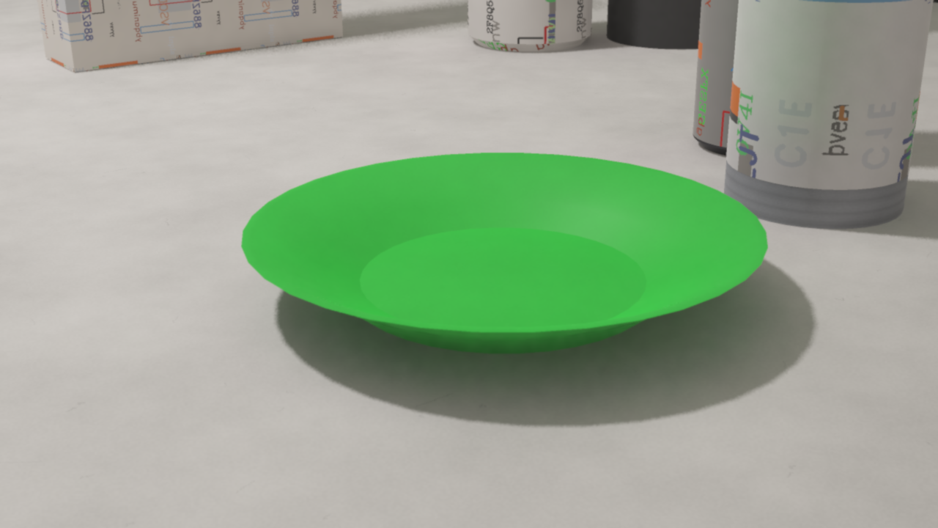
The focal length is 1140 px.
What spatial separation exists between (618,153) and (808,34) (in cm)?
13.0

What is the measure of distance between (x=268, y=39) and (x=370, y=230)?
39.1 cm

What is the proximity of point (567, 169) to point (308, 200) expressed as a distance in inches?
3.85

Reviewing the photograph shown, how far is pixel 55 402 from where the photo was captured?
29.5 centimetres

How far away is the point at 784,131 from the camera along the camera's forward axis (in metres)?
0.41

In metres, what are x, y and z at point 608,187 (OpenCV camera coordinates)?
(0.050, -0.028, 0.409)

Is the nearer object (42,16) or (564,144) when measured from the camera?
(564,144)

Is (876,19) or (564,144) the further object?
(564,144)

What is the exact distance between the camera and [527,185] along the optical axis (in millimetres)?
418

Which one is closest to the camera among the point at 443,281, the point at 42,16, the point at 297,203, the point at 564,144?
the point at 443,281

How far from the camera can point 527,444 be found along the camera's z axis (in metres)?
0.27

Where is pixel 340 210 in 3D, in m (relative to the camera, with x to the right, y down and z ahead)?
(-0.044, -0.018, 0.391)

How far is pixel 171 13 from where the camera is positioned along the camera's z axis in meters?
0.70

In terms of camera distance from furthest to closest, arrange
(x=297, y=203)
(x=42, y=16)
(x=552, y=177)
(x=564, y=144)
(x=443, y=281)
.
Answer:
(x=42, y=16)
(x=564, y=144)
(x=552, y=177)
(x=297, y=203)
(x=443, y=281)

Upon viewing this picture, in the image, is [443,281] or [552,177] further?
[552,177]

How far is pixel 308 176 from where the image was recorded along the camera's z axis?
478 millimetres

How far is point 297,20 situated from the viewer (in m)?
0.75

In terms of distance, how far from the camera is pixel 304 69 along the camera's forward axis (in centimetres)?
68.1

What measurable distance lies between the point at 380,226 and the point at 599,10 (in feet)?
1.75

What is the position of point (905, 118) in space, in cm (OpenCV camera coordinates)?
(15.6, -5.2, 40.6)

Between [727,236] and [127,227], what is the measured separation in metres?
0.22

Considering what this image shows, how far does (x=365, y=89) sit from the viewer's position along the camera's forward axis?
2.068 feet

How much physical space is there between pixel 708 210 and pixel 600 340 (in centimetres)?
7.6
